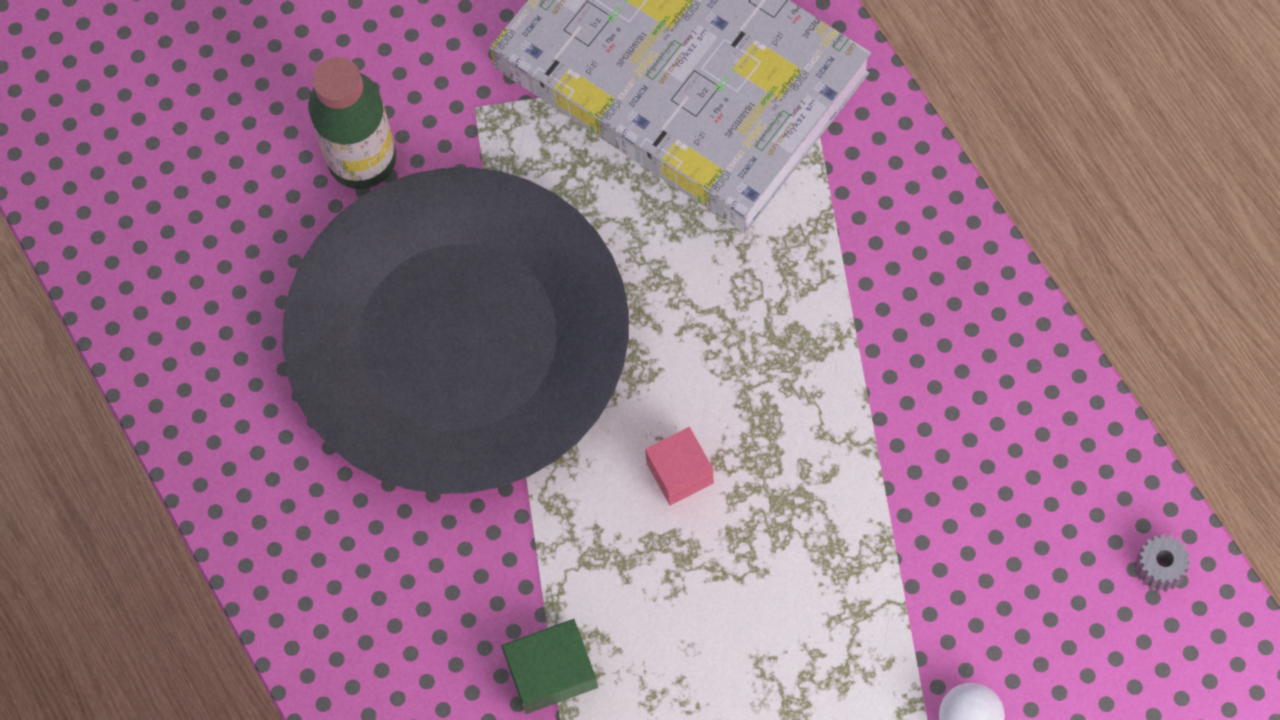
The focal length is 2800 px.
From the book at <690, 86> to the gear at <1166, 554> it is 0.4 m.
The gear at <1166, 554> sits 1.8 m from the camera.
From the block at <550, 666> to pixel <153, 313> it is 0.4 m.
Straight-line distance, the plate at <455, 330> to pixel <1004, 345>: 0.4 m.
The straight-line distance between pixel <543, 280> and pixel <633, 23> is 0.2 m.
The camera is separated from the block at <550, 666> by 1.7 m.
